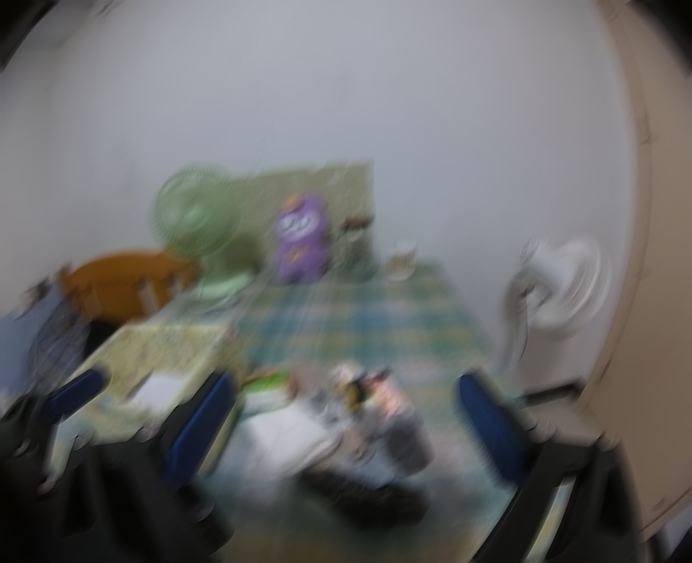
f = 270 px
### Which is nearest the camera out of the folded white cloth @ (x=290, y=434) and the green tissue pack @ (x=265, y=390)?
the folded white cloth

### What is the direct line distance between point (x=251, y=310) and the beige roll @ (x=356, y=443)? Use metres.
around 0.395 m

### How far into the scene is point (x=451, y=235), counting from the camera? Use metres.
around 0.724 m

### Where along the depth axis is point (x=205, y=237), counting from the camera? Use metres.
around 0.555 m

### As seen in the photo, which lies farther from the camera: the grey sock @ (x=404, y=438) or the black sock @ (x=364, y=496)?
the grey sock

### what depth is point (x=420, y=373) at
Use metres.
around 0.335 m

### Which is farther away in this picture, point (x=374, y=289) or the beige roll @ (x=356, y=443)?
point (x=374, y=289)

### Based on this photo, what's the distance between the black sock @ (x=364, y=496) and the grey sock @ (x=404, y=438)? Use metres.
around 0.063 m

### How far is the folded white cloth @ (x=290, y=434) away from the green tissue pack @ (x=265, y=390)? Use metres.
around 0.058 m

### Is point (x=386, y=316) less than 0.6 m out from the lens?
yep

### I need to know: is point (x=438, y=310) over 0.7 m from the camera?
nope

